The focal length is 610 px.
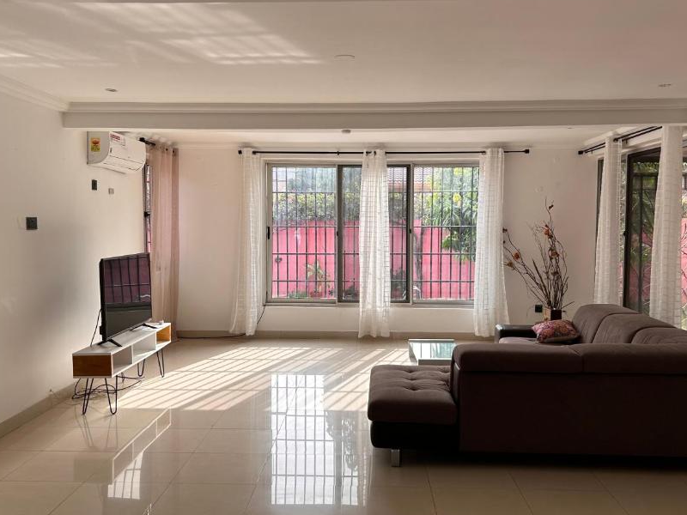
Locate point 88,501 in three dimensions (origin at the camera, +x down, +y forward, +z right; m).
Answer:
(1.32, 3.32, -1.38)

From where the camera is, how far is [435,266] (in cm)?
792

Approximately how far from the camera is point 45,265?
489 centimetres

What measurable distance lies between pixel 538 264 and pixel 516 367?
14.1 feet

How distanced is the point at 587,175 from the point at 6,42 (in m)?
6.51

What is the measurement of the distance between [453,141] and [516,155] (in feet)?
2.83

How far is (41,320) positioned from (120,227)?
5.43ft

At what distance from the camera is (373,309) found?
7670 millimetres

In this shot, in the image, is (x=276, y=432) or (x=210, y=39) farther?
(x=276, y=432)

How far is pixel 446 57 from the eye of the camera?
3.66 metres

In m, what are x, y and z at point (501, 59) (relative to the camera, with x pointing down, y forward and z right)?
(-1.21, 3.69, 0.96)

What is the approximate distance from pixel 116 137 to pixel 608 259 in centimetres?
497

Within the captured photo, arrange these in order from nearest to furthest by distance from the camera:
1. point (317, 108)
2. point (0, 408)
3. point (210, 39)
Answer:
point (210, 39), point (0, 408), point (317, 108)

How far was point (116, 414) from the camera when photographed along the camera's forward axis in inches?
191

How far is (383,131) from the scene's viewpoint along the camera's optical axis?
5.49 metres

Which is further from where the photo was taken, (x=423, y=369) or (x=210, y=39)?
(x=423, y=369)

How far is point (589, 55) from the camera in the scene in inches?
142

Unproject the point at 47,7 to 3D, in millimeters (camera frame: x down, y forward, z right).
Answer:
(-1162, 2821, -1372)

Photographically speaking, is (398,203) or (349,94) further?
(398,203)

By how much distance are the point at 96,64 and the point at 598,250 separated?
5.10 m

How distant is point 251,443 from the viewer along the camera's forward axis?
4.21m

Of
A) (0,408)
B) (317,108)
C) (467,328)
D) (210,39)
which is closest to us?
(210,39)

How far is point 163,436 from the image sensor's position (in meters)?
4.34
